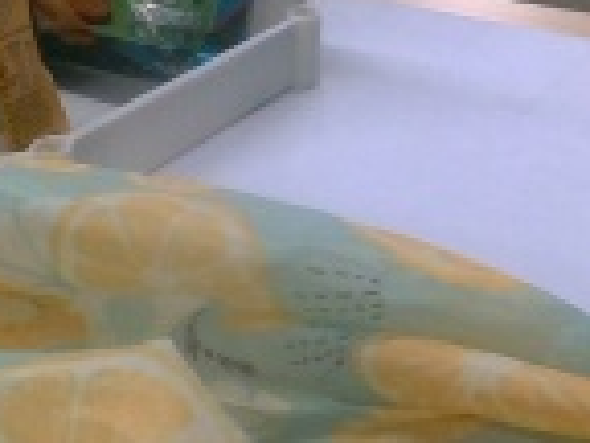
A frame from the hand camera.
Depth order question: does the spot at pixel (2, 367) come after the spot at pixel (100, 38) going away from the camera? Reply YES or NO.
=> NO
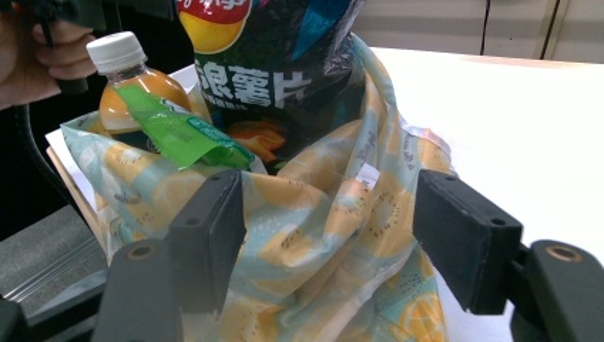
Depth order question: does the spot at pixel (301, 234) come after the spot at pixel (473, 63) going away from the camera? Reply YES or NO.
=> NO
